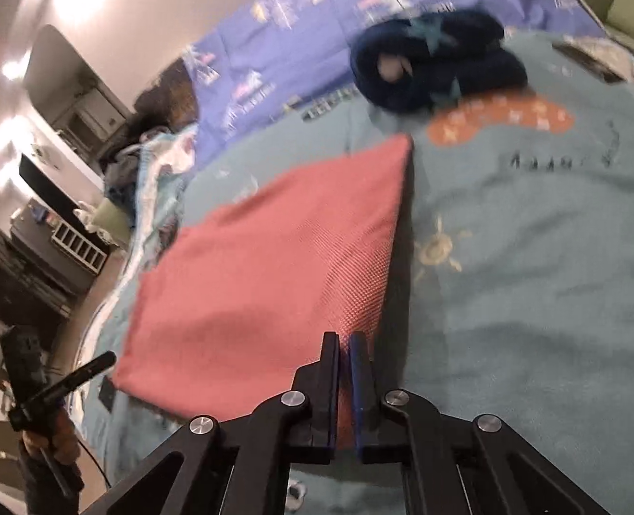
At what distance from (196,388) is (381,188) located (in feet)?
0.669

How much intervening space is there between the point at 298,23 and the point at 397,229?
1043 mm

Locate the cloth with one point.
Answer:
[271, 273]

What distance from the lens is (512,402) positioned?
104mm

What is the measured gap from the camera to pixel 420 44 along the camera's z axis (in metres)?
0.242

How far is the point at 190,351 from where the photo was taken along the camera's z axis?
8.72 inches

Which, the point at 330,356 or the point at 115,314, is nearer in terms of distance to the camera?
the point at 330,356

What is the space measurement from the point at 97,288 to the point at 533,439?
4.411m

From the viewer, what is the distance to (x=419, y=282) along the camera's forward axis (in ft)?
0.563

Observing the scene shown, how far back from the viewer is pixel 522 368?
0.361 feet

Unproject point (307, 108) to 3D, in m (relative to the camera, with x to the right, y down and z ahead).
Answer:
(-0.022, -0.273, 0.497)

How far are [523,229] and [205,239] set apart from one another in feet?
1.060

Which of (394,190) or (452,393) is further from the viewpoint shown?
(394,190)

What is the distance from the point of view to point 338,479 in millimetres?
127

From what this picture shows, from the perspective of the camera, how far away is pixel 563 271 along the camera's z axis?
0.121 metres

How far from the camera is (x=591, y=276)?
10.9 cm

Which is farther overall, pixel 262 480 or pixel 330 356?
pixel 330 356

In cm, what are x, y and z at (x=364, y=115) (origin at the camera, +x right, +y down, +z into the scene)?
(5.8, -18.4, 34.9)
